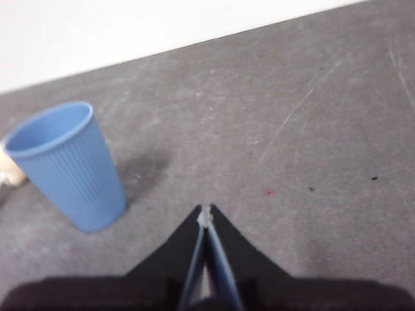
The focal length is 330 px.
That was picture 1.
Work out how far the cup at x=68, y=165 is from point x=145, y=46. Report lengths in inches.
Around 21.3 in, point to point.
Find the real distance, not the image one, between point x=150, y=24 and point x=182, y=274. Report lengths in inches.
Around 28.1 in.
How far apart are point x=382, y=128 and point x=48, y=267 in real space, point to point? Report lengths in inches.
13.5 in or so.
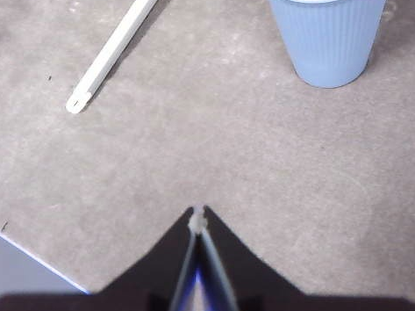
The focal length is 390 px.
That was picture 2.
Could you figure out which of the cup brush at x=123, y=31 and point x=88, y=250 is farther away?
Probably the cup brush at x=123, y=31.
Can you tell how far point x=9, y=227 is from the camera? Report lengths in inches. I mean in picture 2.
It's 13.7 in away.
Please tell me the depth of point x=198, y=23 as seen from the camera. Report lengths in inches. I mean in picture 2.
It's roughly 15.1 in from the lens.
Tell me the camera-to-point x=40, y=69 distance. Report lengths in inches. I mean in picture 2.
Estimated at 16.6 in.
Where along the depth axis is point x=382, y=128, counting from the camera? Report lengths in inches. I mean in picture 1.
The depth is 12.9 in.
